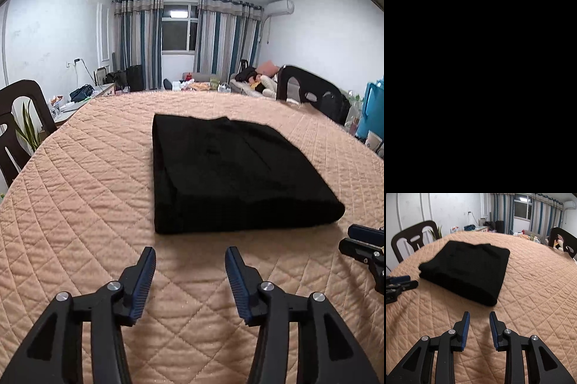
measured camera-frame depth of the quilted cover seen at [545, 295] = 15.8 cm
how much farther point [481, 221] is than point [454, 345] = 259.9 cm
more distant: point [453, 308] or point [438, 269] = point [438, 269]
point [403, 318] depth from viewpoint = 12.4 cm
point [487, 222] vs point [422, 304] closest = point [422, 304]
